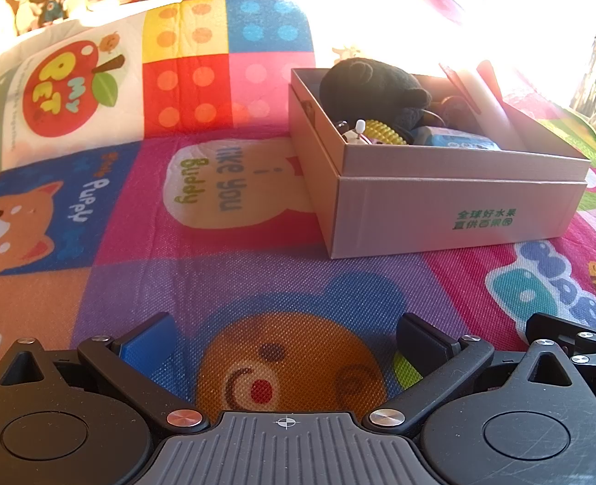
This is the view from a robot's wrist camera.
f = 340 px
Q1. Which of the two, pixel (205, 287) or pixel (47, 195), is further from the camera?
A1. pixel (47, 195)

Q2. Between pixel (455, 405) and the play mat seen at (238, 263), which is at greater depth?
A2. play mat seen at (238, 263)

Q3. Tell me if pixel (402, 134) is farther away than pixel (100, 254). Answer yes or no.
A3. Yes.

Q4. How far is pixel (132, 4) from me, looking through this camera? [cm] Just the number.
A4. 99.7

